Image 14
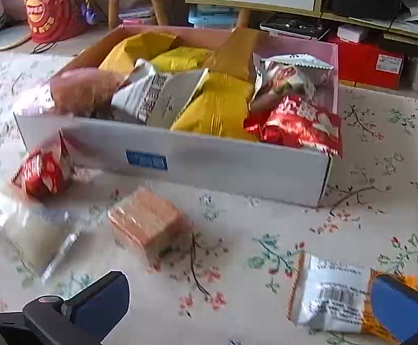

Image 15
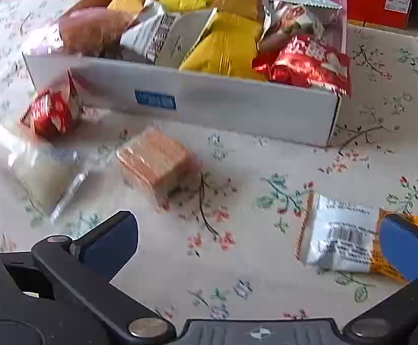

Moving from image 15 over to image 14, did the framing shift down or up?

up

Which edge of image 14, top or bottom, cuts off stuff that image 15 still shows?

bottom

